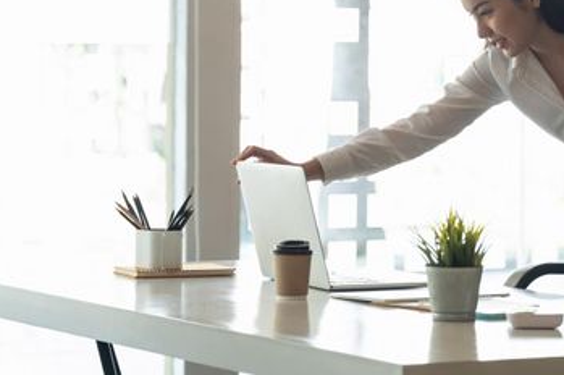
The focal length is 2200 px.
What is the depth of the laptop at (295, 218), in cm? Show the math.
Edge pixels: (240, 161), (389, 290)
Real span: about 39.3 cm
Span in pixels = sqrt((389 - 240)^2 + (290 - 161)^2) = 197 px
Distance from the camera = focal length * real span / span in pixels = 2200 * 39.3 / 197 = 438.9 cm
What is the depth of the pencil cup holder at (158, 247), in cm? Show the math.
Edge pixels: (134, 249), (182, 249)
Real span: about 9.9 cm
Span in pixels = 182 - 134 = 48 px
Distance from the camera = focal length * real span / span in pixels = 2200 * 9.9 / 48 = 453.8 cm
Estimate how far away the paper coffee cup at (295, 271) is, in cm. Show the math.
Edge pixels: (292, 239), (292, 297)
Real span: about 10.5 cm
Span in pixels = 297 - 239 = 58 px
Distance from the camera = focal length * real span / span in pixels = 2200 * 10.5 / 58 = 398.3 cm
